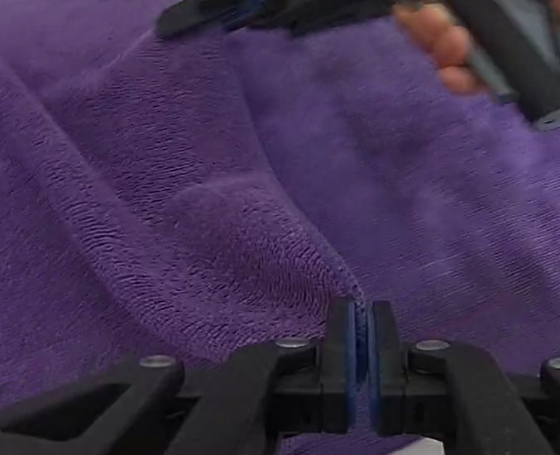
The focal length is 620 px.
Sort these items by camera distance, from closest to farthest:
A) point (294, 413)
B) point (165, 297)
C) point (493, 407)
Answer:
point (493, 407) < point (294, 413) < point (165, 297)

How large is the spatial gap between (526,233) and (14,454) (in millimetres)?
337

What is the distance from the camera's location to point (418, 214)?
1.116ft

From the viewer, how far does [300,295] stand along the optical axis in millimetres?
281

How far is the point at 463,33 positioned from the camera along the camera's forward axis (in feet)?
0.791

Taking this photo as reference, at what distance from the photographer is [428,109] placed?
387mm

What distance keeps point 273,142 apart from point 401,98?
0.101 m

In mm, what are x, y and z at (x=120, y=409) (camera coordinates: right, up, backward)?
(-23, -26, -84)

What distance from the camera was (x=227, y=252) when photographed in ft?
0.944

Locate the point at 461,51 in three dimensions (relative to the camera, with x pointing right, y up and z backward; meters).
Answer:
(0.075, 0.074, -0.243)

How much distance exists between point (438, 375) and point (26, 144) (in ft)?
0.819

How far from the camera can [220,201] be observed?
11.74 inches

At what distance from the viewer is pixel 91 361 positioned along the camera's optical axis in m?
0.251

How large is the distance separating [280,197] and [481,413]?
0.231m

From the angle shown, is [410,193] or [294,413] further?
[410,193]

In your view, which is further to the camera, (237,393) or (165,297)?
(165,297)

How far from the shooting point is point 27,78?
1.040 feet

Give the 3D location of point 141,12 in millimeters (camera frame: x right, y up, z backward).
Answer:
(-90, 133, -368)

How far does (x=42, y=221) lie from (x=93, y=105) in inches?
2.99

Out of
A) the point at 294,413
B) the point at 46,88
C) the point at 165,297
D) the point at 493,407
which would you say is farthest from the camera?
the point at 46,88

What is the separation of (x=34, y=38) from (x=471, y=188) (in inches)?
10.96

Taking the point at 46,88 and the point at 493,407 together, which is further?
the point at 46,88

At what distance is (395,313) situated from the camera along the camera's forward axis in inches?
12.07
